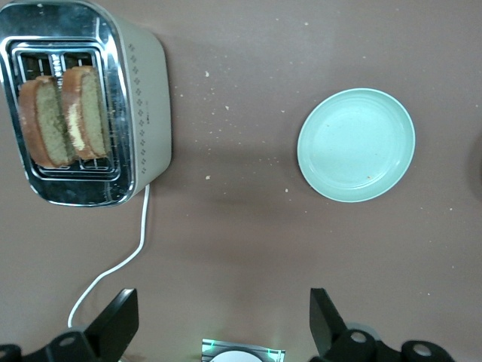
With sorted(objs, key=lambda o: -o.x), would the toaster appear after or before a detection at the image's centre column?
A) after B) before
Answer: A
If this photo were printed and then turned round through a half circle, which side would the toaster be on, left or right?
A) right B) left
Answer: A
